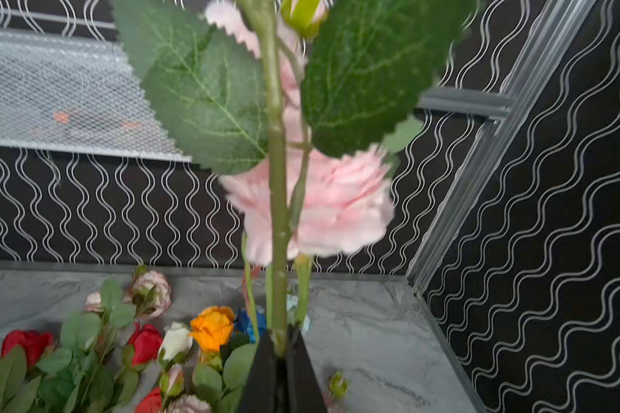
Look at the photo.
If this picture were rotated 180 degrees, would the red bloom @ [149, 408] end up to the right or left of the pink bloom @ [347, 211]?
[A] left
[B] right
B
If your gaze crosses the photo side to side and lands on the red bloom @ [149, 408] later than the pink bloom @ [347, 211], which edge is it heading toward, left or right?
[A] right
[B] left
B
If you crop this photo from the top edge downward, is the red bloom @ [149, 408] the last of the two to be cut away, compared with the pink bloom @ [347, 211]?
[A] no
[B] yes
B
